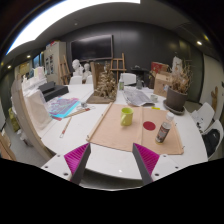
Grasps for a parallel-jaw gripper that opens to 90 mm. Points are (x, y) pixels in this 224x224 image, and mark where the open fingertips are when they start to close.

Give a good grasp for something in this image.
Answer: [[120, 117], [134, 116]]

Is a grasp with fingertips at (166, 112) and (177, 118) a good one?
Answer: No

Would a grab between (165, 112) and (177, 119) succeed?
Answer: No

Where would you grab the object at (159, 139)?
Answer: [[162, 120], [174, 119]]

